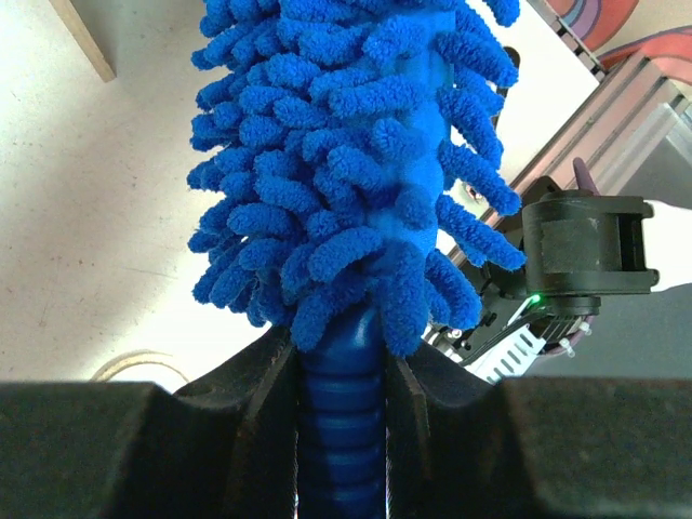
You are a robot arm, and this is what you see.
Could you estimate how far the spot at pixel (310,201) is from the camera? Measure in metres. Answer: It's roughly 0.100 metres from the lens.
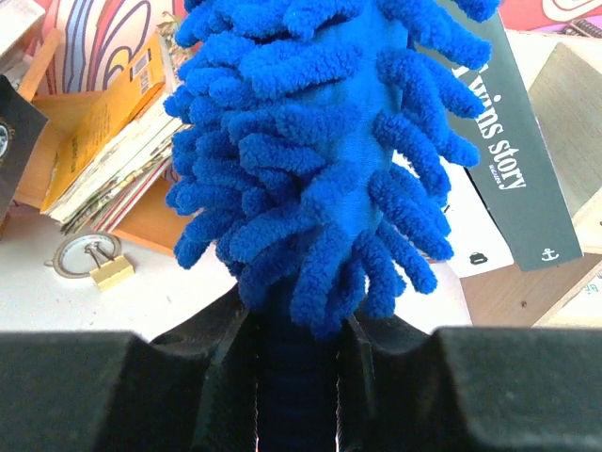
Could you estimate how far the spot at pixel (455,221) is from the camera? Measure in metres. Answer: It's roughly 0.232 metres from the lens.
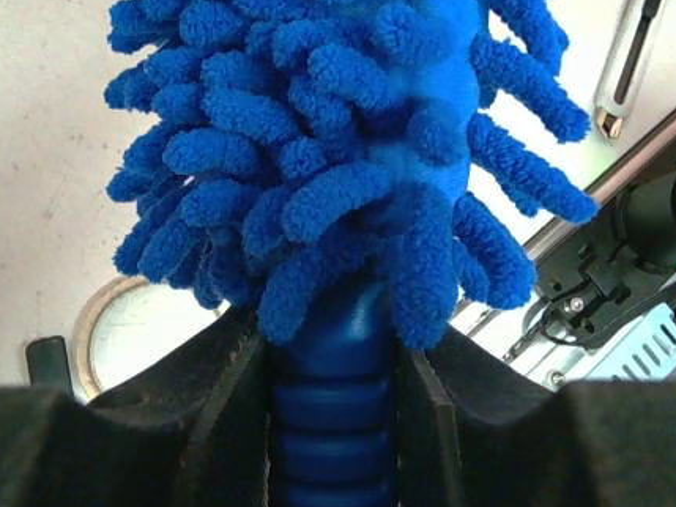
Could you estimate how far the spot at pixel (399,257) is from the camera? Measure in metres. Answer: It's roughly 0.097 metres from the lens.
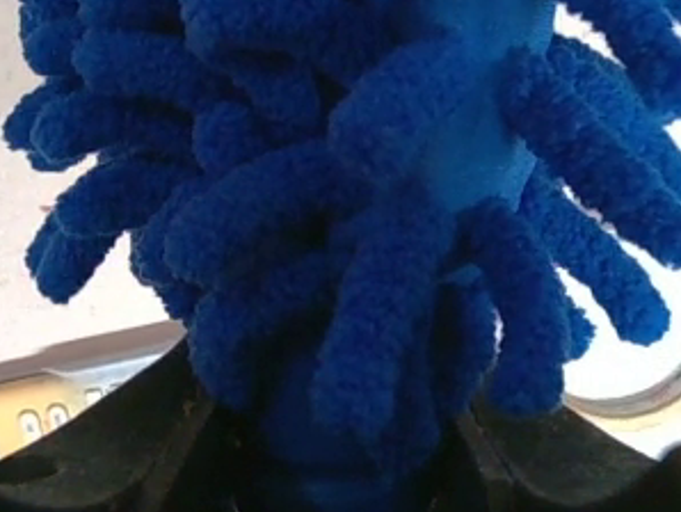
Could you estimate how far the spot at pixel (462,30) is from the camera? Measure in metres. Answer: It's roughly 0.088 metres from the lens.
